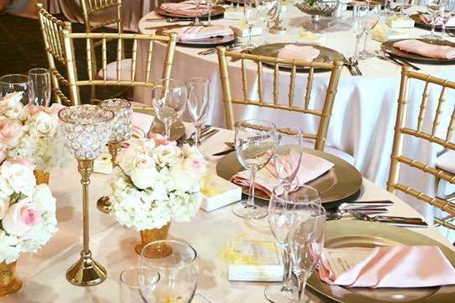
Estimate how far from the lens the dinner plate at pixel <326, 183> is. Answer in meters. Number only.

2.23

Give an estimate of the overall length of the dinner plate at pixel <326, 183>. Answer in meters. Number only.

0.32

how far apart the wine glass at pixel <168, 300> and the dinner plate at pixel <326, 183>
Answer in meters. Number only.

0.74

